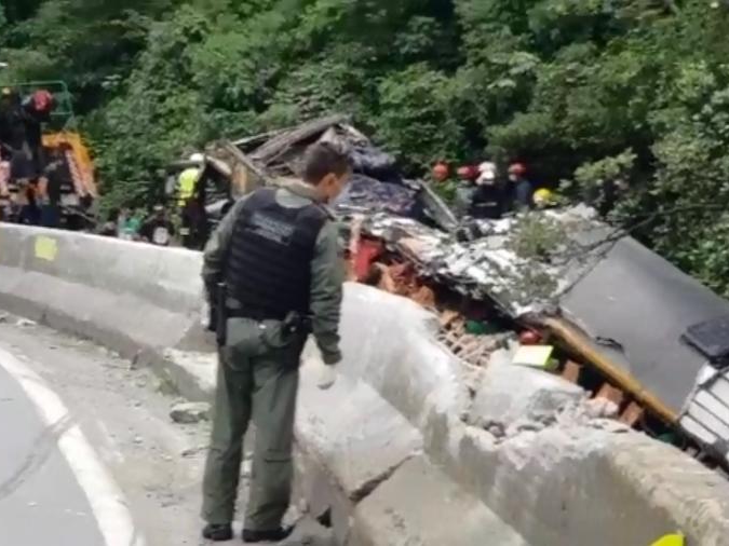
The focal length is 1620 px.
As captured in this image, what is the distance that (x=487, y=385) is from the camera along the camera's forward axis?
663 cm

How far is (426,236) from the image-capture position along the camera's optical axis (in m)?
12.6

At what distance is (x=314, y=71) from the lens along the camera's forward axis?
24.9 meters

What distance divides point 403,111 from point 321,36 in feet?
12.1

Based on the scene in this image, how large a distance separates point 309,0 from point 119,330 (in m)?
14.5

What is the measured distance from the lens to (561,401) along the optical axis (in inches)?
242

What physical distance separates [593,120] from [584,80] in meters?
1.29

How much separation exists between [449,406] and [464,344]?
5.43ft

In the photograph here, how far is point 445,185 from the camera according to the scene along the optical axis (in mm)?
20801

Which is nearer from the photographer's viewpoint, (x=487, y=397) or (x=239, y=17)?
(x=487, y=397)

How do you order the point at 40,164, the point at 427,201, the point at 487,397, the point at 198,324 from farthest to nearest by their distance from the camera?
the point at 40,164 → the point at 427,201 → the point at 198,324 → the point at 487,397

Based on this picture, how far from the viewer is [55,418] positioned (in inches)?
409

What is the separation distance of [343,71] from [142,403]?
1370 cm

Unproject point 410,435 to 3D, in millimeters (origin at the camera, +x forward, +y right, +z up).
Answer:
(7141, 205, -717)

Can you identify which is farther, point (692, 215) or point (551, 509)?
point (692, 215)

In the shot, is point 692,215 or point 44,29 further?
point 44,29

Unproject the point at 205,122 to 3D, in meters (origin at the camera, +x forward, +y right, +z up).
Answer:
(25.95, -2.55, 2.42)

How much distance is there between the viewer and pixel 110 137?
2944 centimetres

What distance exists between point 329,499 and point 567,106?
11.5 metres

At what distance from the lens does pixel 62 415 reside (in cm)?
1047

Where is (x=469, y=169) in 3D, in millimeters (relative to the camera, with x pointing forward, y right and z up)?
(19789, 1280, 1260)

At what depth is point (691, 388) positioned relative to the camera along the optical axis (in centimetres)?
880

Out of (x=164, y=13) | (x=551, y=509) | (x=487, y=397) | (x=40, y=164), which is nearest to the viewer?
(x=551, y=509)
